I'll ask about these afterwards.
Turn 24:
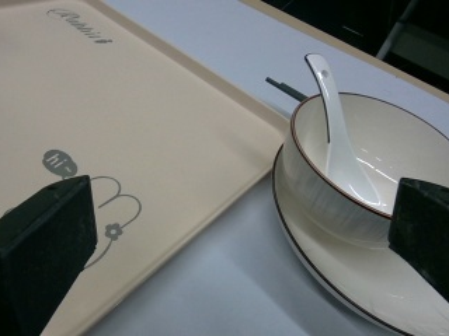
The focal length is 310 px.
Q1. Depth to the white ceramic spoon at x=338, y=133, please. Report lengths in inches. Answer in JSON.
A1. {"estimate_in": 8.6}

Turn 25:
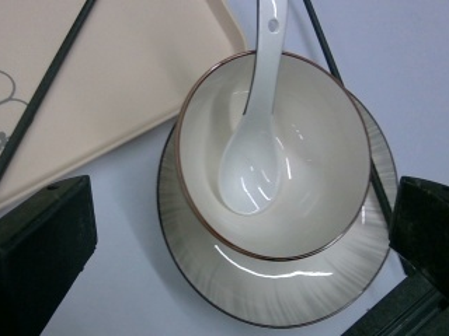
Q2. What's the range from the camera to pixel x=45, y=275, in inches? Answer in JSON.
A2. {"estimate_in": 2.6}

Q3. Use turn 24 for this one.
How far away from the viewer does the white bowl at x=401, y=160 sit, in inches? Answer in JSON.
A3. {"estimate_in": 9.1}

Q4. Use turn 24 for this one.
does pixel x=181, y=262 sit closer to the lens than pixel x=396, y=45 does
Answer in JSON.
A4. {"estimate": true}

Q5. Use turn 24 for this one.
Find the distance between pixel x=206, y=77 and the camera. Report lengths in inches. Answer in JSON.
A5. {"estimate_in": 12.8}

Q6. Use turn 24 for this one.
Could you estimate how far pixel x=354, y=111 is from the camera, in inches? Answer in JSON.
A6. {"estimate_in": 9.2}

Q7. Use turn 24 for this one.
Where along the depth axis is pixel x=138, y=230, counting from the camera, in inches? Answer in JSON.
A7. {"estimate_in": 7.9}

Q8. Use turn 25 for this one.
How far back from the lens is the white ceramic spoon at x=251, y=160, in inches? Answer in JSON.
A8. {"estimate_in": 7.9}

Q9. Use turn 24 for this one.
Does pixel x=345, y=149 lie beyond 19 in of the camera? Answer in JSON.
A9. {"estimate": false}

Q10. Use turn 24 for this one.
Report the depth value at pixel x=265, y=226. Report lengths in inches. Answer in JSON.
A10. {"estimate_in": 8.8}

